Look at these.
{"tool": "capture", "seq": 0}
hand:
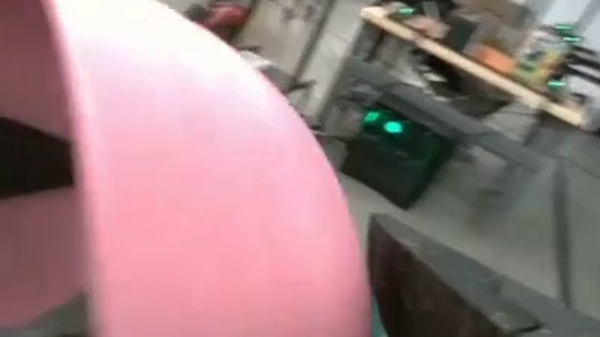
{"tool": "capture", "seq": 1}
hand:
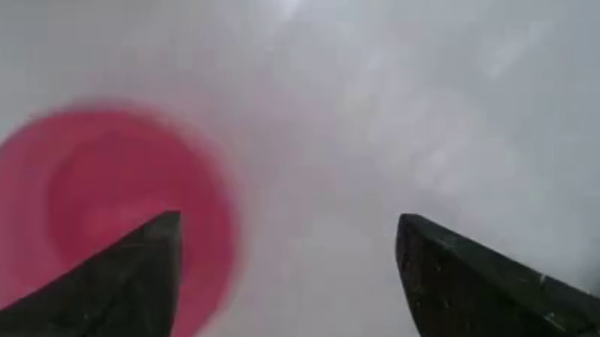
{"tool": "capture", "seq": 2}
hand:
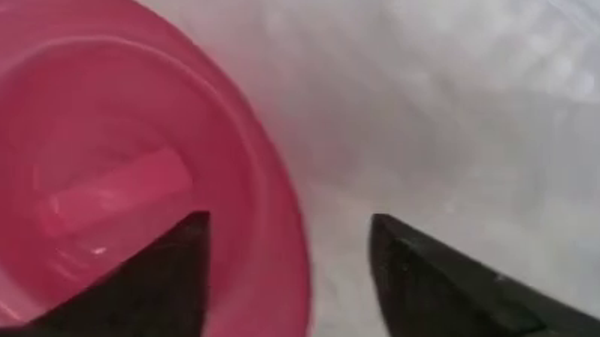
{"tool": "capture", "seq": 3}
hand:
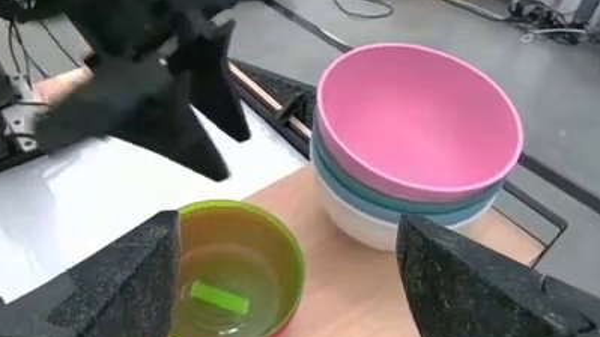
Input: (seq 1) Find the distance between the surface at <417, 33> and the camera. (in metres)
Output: About 0.25 meters from the camera.
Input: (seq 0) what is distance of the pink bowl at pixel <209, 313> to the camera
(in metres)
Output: It's roughly 0.06 meters from the lens.
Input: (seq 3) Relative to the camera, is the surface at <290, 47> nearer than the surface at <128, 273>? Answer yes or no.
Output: No
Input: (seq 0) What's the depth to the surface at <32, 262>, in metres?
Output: Its depth is about 0.16 meters.
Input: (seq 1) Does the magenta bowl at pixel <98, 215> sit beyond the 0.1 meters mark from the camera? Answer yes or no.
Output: Yes
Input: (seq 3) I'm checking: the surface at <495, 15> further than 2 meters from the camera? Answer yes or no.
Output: Yes
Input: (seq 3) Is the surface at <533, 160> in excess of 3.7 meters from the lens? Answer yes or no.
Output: No
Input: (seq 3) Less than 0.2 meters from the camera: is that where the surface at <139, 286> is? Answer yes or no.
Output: Yes
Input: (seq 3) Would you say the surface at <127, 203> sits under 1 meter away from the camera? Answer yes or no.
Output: Yes
